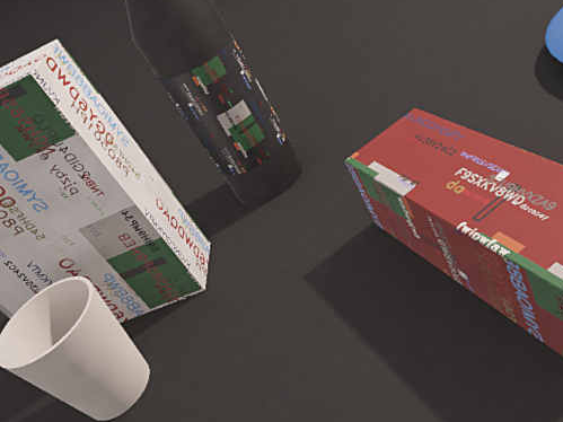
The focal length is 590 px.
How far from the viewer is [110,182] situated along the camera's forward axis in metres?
0.453

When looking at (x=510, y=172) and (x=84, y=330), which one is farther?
(x=84, y=330)

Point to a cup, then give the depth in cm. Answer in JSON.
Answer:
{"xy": [81, 357], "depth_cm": 41.6}

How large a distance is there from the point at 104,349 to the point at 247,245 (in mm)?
163

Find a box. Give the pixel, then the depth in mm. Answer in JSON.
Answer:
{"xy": [518, 230], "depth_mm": 317}

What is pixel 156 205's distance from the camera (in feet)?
1.631

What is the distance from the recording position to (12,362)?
43.3 centimetres

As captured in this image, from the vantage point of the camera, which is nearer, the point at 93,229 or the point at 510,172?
the point at 510,172

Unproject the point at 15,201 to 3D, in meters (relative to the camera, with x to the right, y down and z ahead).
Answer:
(-0.201, -0.007, 0.462)

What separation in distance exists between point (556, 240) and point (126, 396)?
0.324m

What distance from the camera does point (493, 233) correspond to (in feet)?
1.063

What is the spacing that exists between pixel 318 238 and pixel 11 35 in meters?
1.946

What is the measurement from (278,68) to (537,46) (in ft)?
1.188

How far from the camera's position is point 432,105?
0.576 meters

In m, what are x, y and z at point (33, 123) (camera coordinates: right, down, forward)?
(-0.172, -0.061, 0.422)

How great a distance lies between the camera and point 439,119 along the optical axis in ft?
1.408

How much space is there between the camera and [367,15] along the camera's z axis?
32.27 inches

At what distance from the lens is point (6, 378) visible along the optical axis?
0.563 m

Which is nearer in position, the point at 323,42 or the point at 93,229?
the point at 93,229
